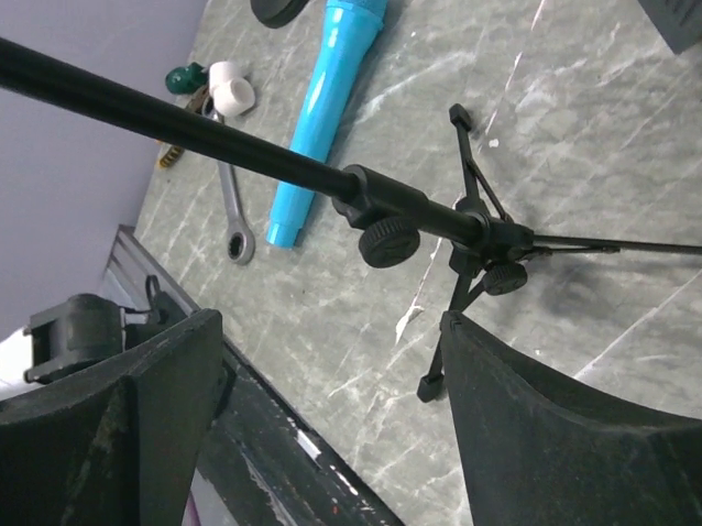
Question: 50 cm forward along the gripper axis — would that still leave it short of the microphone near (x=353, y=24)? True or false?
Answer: false

